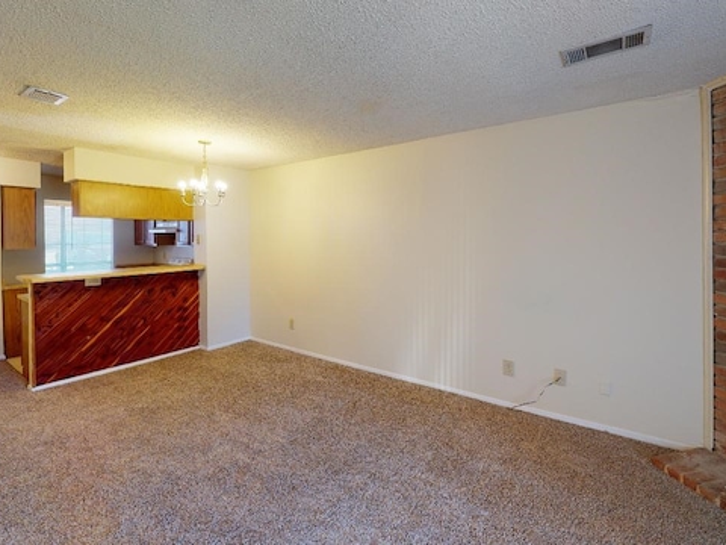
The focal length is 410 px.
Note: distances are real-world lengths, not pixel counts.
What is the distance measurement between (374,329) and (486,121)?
2235 millimetres

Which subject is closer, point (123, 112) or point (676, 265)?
point (676, 265)

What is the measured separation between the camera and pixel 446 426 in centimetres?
303

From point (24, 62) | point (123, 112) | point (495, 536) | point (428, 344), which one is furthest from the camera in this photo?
point (428, 344)

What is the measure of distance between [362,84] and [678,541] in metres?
2.82

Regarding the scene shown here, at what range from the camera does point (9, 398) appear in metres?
3.75

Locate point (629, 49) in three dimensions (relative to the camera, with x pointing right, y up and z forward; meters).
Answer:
(1.32, 1.10, 1.95)

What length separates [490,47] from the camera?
197 cm

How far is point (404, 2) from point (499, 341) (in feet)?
8.40

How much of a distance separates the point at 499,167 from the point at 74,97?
2989mm

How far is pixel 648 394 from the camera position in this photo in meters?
2.66

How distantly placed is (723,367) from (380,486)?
7.07ft

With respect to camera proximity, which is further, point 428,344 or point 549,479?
point 428,344

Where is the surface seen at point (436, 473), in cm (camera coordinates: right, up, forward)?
(44, -119, 243)

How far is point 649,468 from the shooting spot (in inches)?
92.3

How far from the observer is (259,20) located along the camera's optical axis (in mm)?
1785

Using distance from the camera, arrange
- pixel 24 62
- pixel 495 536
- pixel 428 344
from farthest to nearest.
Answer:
1. pixel 428 344
2. pixel 24 62
3. pixel 495 536

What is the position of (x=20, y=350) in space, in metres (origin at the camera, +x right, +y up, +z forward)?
(-3.97, -0.91, 5.12)

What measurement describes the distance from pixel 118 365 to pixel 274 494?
10.3ft

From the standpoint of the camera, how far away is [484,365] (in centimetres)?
344

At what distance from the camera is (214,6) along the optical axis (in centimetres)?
170

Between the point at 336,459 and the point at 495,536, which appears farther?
the point at 336,459

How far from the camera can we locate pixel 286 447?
9.16 ft
